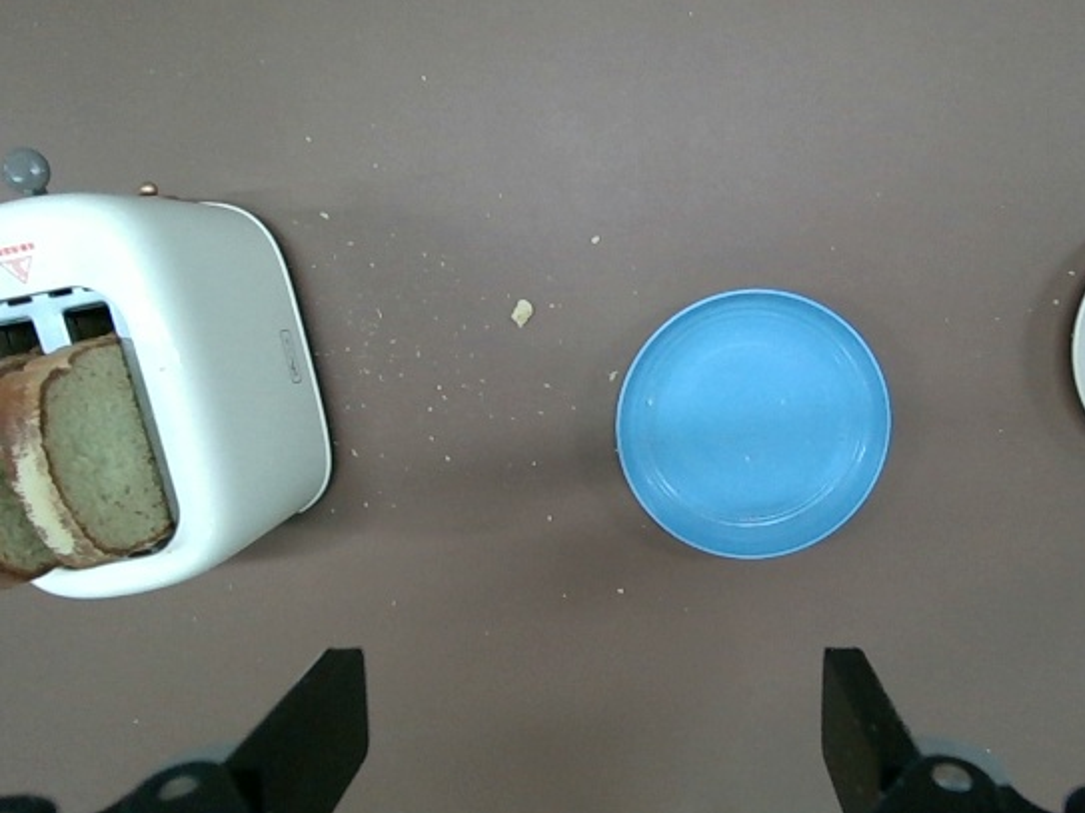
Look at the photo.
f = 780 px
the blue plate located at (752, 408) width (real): 20 cm
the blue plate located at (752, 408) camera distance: 57 cm
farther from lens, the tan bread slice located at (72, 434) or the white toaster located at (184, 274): the white toaster
